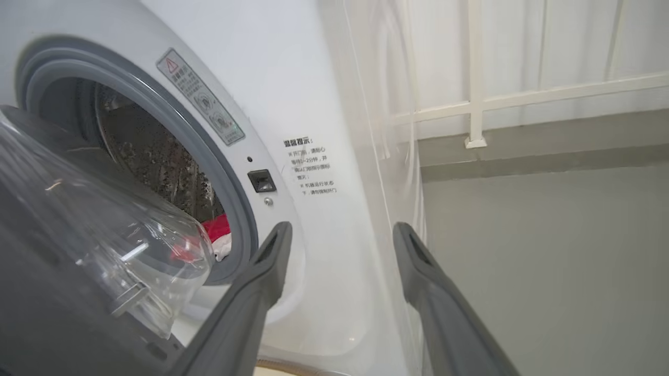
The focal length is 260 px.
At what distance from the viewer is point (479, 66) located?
0.800m

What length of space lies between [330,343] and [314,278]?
129 millimetres

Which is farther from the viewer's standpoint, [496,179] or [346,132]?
[496,179]

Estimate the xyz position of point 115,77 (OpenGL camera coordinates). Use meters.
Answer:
(-0.183, 0.095, -0.212)

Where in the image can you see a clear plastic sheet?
[387,131]

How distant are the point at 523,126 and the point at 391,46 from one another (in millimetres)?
924

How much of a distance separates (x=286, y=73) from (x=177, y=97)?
11.5 centimetres

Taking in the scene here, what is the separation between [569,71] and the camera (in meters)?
0.773

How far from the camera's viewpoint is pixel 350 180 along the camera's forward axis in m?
0.182

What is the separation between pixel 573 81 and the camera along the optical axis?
0.783 meters

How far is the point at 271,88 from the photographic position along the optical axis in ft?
0.526

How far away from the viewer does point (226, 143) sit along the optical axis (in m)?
0.222

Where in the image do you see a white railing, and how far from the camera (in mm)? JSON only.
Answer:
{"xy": [472, 73], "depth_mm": 819}

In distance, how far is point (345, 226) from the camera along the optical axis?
0.207 m

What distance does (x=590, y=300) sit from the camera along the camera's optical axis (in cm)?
45.7

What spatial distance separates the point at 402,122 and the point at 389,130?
0.335ft

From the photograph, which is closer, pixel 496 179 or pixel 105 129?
pixel 105 129

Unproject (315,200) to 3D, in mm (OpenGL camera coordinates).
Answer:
(-11, -10, -201)

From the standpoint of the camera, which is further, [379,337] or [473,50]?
[473,50]

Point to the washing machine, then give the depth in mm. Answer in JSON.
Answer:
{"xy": [293, 78], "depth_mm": 153}
